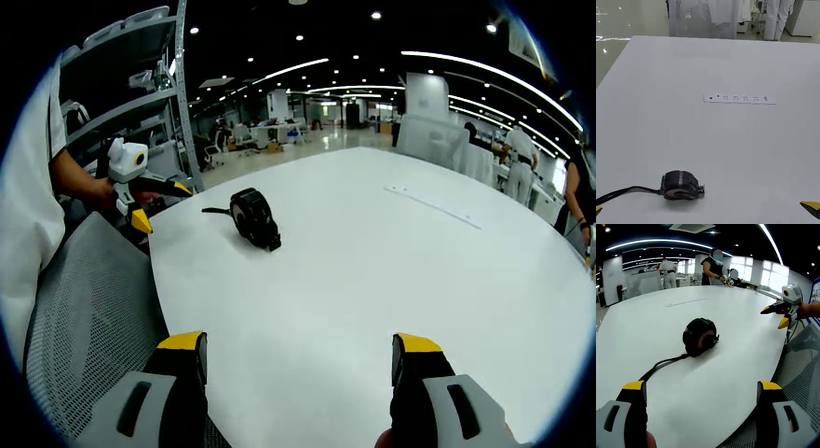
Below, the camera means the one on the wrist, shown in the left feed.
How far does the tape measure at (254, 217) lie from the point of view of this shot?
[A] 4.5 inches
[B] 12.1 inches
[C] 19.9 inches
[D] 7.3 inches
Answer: B
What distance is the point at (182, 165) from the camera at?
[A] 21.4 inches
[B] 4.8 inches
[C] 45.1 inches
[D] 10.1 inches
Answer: C
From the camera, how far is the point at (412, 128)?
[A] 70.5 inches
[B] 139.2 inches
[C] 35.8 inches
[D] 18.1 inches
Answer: C
